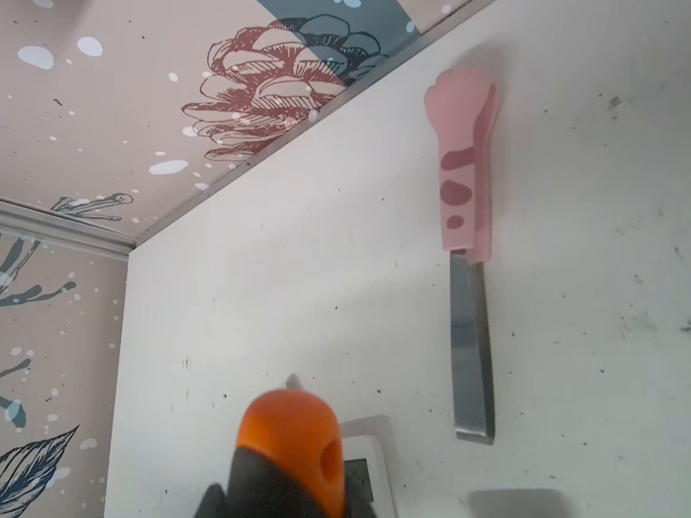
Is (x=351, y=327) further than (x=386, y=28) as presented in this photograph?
No

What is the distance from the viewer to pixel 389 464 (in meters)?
0.30

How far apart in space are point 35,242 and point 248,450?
0.77m

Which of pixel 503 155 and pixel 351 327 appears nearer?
pixel 503 155

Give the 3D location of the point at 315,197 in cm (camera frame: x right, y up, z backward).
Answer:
(-3.4, 5.8, -41.4)

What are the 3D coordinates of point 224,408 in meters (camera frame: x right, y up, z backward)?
(-0.139, -0.160, -0.437)

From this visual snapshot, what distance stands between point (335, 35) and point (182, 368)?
412mm

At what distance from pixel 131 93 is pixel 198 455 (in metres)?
0.40

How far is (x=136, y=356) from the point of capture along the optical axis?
0.60 m

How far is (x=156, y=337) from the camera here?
0.57 metres

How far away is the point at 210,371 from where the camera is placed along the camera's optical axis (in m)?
0.47

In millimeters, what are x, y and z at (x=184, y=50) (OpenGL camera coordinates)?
(-165, 198, -393)

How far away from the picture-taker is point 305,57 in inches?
16.34

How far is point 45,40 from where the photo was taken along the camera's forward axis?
36.2 centimetres

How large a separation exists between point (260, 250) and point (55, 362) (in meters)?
0.47

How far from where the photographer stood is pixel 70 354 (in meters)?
0.64

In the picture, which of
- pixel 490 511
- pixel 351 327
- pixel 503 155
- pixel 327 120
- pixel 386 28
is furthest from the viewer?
pixel 327 120

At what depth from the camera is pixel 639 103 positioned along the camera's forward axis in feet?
0.85

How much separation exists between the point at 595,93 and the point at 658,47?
33 mm

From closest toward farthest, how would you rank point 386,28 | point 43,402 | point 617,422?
point 617,422, point 386,28, point 43,402

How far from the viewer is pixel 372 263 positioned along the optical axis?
1.155 ft

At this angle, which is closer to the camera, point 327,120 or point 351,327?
point 351,327

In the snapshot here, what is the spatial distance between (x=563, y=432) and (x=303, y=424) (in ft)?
0.72
